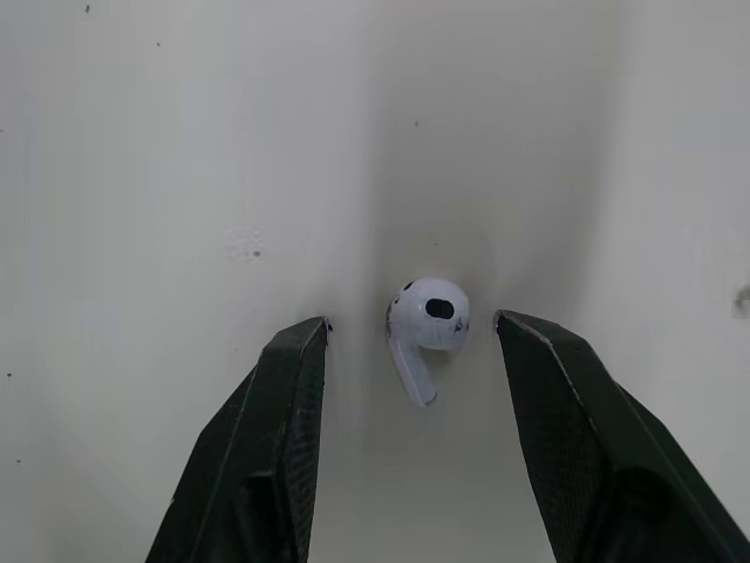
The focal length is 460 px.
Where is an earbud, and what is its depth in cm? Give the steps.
Location: (428, 313)
Edge pixels: (400, 376), (447, 281)
Apparent span = sqrt((447 - 400)^2 + (376 - 281)^2) = 106 px
True span ≈ 2.4 cm
Depth = focal length * true span / apparent span = 460 * 2.4 / 106 = 10.4 cm
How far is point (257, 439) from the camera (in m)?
0.064
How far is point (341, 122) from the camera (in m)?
0.093
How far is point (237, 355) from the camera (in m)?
0.106
